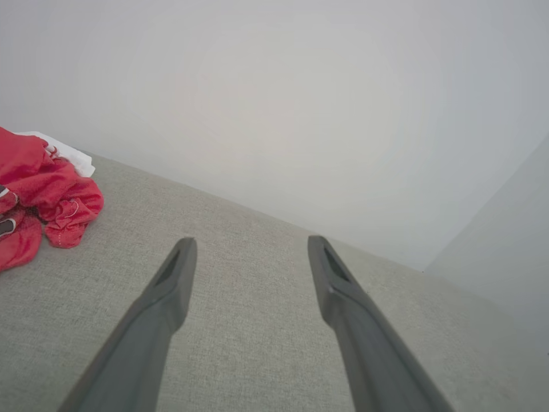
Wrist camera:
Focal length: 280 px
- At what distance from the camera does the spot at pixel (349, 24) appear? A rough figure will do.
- 0.48 m.
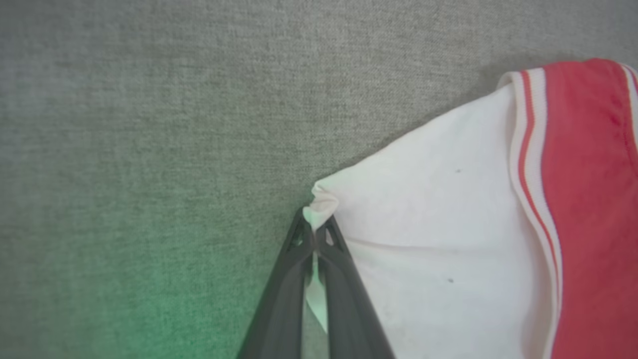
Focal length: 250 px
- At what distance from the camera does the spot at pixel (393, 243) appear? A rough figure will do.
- 0.10 m.
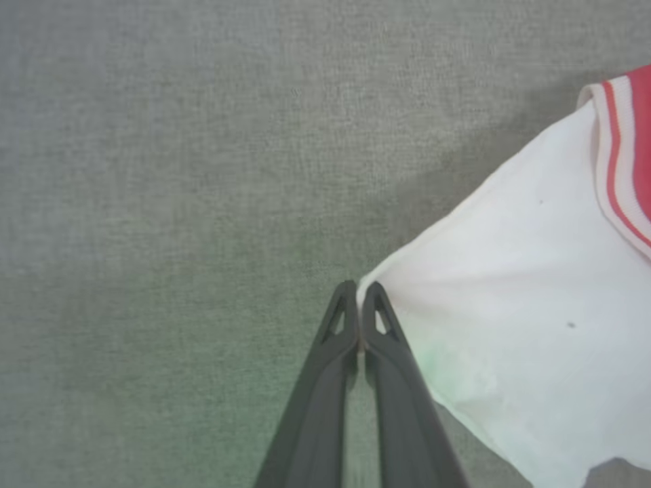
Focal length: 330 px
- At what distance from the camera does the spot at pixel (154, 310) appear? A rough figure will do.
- 0.14 m.
